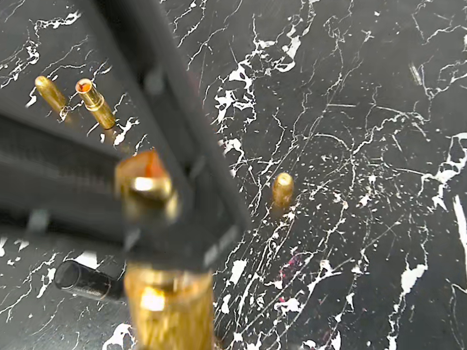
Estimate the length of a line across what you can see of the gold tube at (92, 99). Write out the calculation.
Real size ≈ 5.5 cm
Edges: (79, 80), (111, 127)
Size in pixels = √((111 - 79)² + (127 - 80)²) = 57 px
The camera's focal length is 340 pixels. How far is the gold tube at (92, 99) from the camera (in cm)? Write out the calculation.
Depth = focal length × real size / size in pixels = 340 × 5.5 / 57 = 32.8 cm
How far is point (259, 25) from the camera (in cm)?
40.2
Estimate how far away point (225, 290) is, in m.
0.29
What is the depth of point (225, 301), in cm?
28.6
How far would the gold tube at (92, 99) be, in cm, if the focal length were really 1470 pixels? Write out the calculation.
Depth = focal length × real size / size in pixels = 1470 × 5.5 / 57 = 141.8 cm
